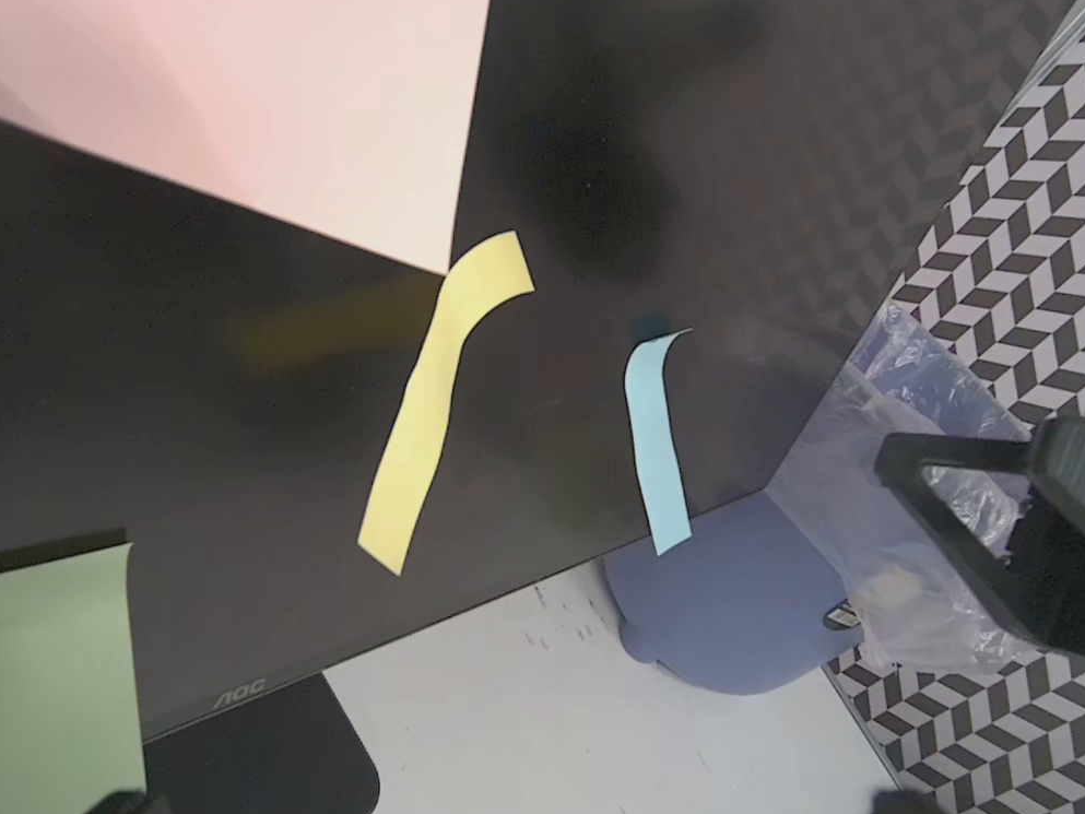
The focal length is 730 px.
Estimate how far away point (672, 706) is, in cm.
54.5
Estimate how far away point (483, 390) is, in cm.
19.9
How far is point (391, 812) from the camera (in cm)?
40.1
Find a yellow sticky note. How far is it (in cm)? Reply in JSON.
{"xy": [492, 274], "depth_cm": 17.3}
